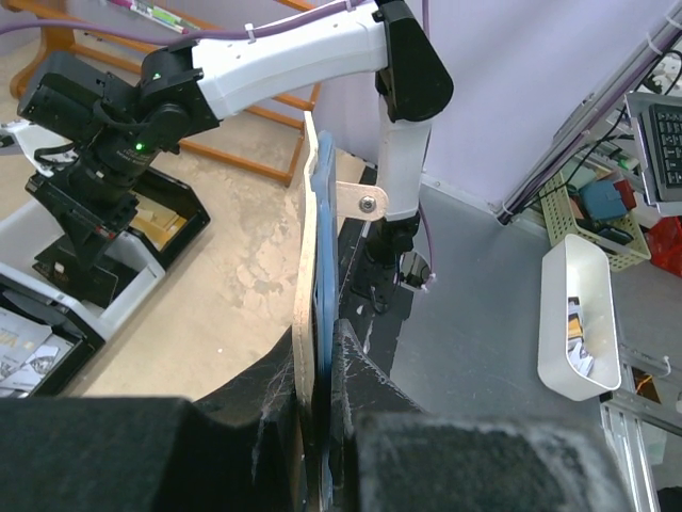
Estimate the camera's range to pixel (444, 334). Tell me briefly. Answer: About 71.7 cm.
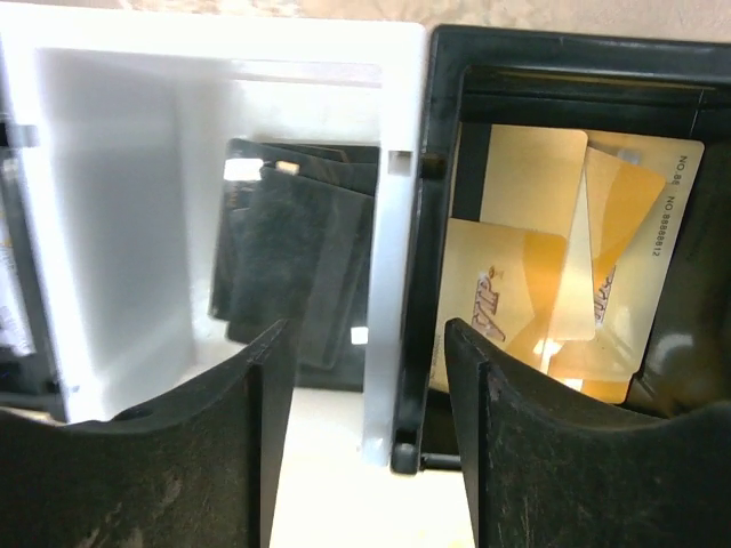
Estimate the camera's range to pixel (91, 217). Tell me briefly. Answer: About 15.3 cm.
